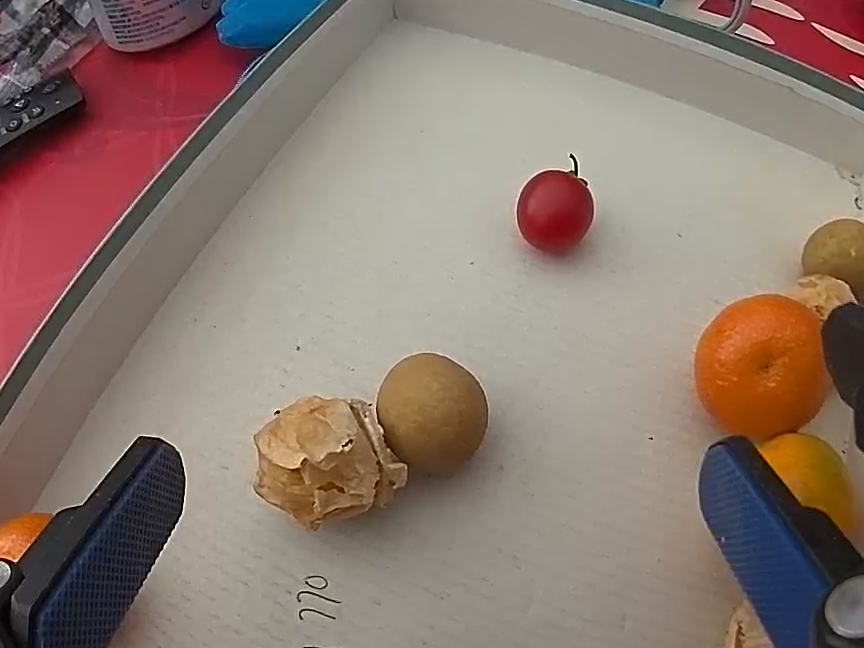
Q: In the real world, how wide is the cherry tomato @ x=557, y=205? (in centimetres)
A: 2.2 centimetres
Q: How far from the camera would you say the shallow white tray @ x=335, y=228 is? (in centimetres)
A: 17.9 centimetres
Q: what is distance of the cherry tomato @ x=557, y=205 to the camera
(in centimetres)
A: 15.9 centimetres
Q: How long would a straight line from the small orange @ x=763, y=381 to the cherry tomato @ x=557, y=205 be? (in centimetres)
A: 6.9 centimetres
